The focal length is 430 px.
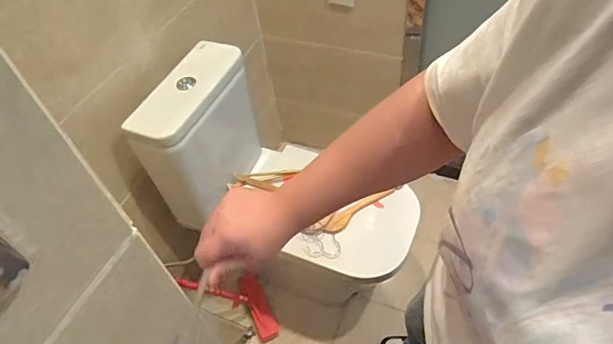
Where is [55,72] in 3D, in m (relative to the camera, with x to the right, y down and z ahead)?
(-0.537, -0.214, 0.920)

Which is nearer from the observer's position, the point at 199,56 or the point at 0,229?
the point at 0,229

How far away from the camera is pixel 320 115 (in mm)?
2132

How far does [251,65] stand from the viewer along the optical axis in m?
1.741

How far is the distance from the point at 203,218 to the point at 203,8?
0.652m

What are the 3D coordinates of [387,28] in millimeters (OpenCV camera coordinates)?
(271, -480, 1441)

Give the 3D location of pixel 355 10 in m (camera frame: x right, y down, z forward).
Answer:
(0.162, -0.537, 1.426)

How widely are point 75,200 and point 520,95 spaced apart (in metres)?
0.300

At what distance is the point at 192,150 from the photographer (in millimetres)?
1361

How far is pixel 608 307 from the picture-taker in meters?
0.211

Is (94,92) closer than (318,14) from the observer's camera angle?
Yes

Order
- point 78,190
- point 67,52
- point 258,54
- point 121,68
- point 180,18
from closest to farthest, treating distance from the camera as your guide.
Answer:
1. point 78,190
2. point 67,52
3. point 121,68
4. point 180,18
5. point 258,54

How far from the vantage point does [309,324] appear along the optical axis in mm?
1506

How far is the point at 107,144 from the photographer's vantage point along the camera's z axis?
3.579 feet

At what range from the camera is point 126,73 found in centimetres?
110.3

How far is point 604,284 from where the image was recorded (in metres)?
0.214

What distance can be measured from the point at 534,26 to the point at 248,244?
34.3 centimetres

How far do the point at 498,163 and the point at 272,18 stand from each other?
4.654ft

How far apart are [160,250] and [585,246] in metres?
1.242

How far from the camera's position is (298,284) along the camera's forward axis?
154.9 centimetres

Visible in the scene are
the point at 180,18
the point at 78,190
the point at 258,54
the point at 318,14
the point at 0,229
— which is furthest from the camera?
the point at 258,54

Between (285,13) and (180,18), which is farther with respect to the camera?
(285,13)
